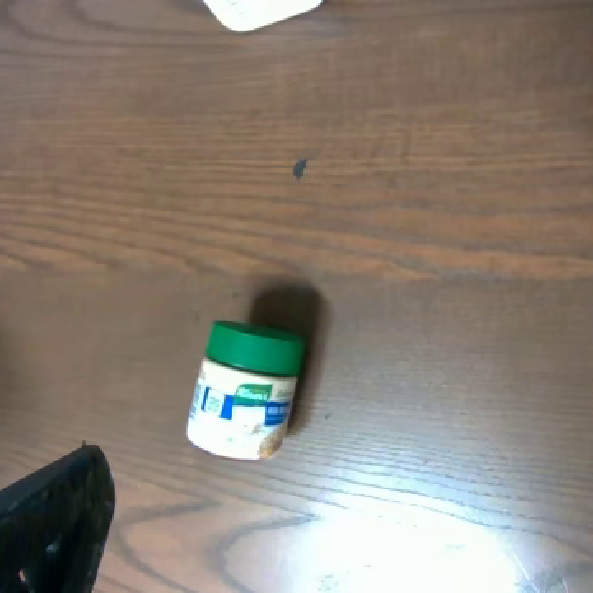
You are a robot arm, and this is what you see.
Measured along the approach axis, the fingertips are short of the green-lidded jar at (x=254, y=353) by 0.230 m.
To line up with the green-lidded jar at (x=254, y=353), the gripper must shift left.
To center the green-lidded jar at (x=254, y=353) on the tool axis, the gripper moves 0.078 m to the left and 0.109 m down.
